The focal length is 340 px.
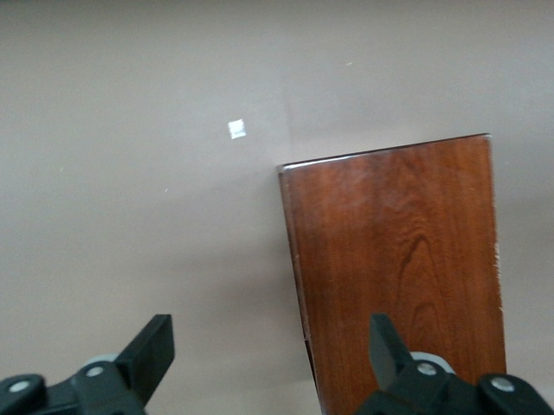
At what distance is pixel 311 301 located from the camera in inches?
16.68

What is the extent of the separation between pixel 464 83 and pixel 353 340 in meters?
0.50

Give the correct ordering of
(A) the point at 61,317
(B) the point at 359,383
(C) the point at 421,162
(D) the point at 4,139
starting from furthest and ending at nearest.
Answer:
(A) the point at 61,317 → (D) the point at 4,139 → (B) the point at 359,383 → (C) the point at 421,162

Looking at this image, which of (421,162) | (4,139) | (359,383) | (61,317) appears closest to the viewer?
(421,162)

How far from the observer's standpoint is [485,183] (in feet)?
1.36

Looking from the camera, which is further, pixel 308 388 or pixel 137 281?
pixel 308 388

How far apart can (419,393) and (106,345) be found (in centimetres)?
68.6

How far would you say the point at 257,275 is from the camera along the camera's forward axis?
2.072ft

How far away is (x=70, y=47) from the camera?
56.6 cm

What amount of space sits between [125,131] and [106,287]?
0.29 metres

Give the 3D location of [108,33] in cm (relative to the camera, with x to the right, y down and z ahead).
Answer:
(-29.1, -30.3, 56.6)

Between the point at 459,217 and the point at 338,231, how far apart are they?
0.15 meters

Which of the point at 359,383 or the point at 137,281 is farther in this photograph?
the point at 137,281

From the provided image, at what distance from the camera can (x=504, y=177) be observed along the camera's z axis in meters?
0.63

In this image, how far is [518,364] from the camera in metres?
0.68

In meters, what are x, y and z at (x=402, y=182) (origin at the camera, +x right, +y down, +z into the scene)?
(0.151, -0.035, 0.410)

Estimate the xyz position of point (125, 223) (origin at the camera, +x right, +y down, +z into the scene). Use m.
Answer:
(-0.281, 0.022, 0.608)

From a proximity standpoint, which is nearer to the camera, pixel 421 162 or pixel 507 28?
pixel 421 162

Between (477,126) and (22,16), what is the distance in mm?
812

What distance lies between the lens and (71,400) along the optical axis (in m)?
0.10

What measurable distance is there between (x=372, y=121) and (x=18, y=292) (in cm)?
72.2

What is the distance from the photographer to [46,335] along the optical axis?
62.7 cm

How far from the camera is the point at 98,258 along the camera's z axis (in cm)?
61.4
